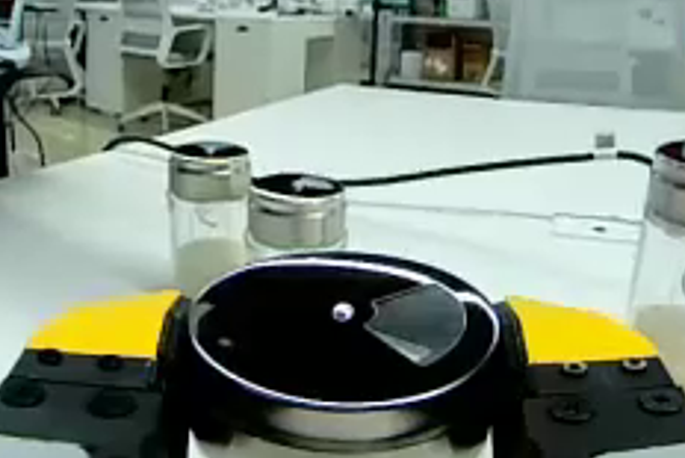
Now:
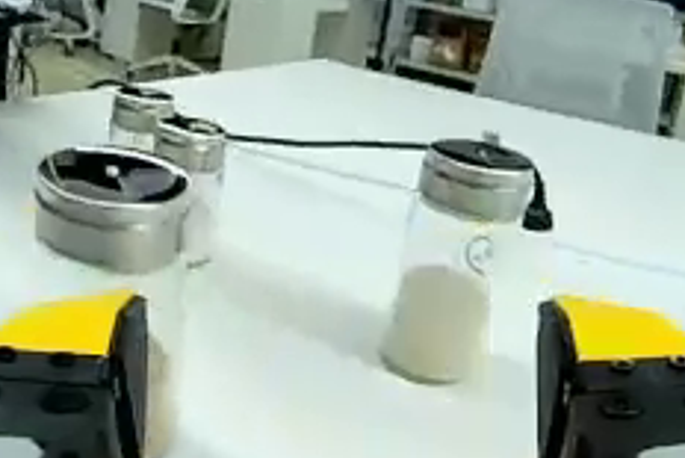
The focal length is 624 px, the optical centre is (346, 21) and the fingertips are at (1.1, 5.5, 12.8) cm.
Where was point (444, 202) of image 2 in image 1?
out of view
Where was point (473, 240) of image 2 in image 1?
out of view
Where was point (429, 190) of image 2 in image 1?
[666, 209]
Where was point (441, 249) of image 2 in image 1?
[664, 281]
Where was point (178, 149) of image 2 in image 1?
[286, 220]
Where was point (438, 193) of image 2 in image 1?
[680, 211]
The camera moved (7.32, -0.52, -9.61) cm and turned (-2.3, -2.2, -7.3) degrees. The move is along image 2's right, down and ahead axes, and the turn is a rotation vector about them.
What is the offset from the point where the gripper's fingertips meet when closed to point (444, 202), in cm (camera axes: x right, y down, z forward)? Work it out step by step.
Match in image 1: out of view, so can't triangulate
Estimated depth ~ 28.0 cm
Right of the camera ~ 4.6 cm
Down from the camera ~ 8.4 cm
From the fingertips = (right, down, depth) - fingertips = (4.6, 8.4, 28.0) - (1.1, 5.5, 12.8) = (3.5, 2.9, 15.2) cm
Would closing now pinch that exact spot? no
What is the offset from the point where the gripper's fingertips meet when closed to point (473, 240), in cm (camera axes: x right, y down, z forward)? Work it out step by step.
Match in image 1: out of view, so can't triangulate
Estimated depth ~ 27.7 cm
Right of the camera ~ 6.0 cm
Down from the camera ~ 10.3 cm
From the fingertips = (right, down, depth) - fingertips = (6.0, 10.3, 27.7) - (1.1, 5.5, 12.8) = (4.9, 4.8, 14.9) cm
Would closing now pinch that exact spot? no
